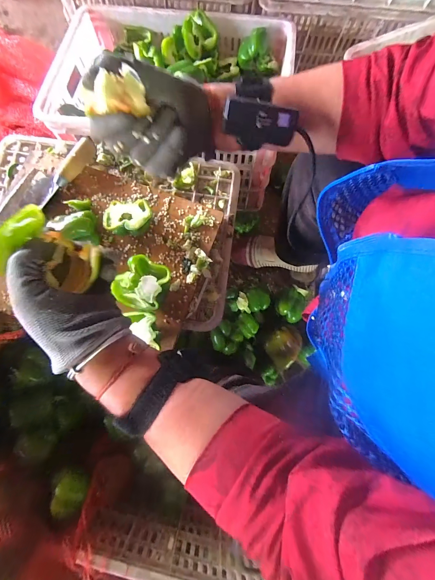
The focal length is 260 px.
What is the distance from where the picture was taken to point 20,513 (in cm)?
41.7

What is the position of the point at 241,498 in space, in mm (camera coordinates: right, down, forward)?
(16, 146, 199)

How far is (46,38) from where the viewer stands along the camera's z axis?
34.31 inches

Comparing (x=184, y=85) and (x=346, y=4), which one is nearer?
(x=184, y=85)

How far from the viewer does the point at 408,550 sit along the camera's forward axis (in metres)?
0.137

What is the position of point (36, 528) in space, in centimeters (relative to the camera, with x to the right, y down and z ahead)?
(-27.2, 35.1, 41.2)

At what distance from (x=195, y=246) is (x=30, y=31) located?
115.3cm

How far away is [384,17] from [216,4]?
0.393 meters

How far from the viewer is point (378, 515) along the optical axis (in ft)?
0.511

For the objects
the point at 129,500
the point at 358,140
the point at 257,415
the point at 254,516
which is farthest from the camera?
the point at 129,500

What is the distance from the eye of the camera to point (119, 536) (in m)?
0.462

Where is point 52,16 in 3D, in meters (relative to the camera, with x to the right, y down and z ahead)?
(-0.606, -1.010, 0.881)

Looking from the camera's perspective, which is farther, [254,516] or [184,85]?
[184,85]

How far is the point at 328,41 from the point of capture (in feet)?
2.089

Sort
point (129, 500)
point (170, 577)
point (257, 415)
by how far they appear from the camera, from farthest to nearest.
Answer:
1. point (129, 500)
2. point (170, 577)
3. point (257, 415)

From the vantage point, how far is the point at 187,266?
1.493 feet

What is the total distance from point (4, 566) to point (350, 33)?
47.31 inches

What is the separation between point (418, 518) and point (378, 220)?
0.195m

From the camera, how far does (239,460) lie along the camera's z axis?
20.8 centimetres

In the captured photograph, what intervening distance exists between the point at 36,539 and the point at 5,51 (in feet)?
3.736

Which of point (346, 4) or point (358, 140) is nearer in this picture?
point (358, 140)

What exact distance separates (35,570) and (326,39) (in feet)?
3.876

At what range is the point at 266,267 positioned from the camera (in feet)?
2.468
